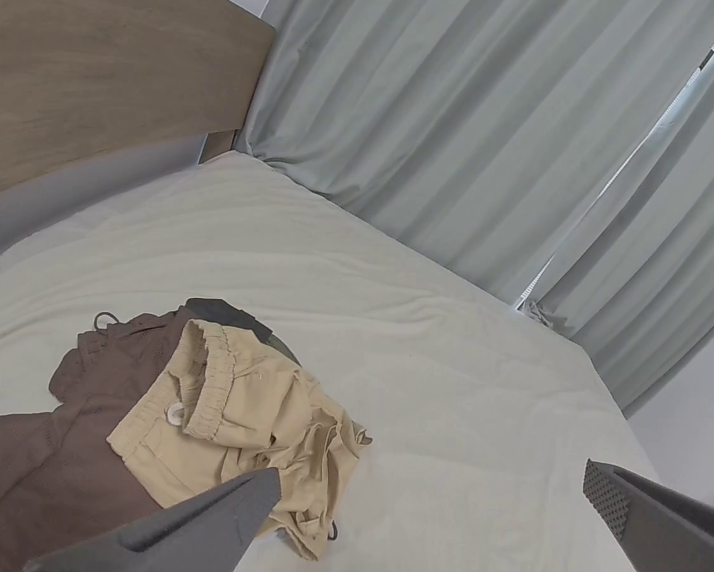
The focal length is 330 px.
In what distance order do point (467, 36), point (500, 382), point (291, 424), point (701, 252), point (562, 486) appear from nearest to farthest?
point (291, 424) → point (562, 486) → point (500, 382) → point (467, 36) → point (701, 252)

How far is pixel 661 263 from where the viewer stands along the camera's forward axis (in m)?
1.212

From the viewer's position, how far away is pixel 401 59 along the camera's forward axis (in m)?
1.049

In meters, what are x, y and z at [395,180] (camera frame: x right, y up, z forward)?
(0.147, 0.430, 1.296)

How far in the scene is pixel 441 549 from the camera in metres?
0.383

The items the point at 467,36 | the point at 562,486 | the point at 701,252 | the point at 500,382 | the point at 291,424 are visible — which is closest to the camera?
the point at 291,424

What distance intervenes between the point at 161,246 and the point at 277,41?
0.885 m

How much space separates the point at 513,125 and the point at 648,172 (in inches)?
26.17

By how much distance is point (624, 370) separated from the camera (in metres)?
1.509

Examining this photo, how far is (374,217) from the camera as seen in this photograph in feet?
4.431

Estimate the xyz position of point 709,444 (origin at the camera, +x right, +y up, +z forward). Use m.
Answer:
(2.061, -0.950, 1.094)

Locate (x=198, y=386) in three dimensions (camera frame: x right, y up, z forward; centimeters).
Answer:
(-19.0, -11.4, 36.8)

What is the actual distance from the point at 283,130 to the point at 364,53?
0.411 meters

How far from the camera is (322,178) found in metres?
1.294

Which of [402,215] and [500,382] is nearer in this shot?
[500,382]

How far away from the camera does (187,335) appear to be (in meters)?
0.436

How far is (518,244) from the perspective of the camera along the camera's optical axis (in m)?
1.322

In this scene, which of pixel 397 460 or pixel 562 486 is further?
pixel 562 486

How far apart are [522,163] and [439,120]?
0.369 metres

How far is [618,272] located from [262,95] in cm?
174.2

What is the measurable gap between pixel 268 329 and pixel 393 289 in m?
0.497

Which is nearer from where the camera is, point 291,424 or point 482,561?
point 291,424

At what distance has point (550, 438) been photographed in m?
0.714
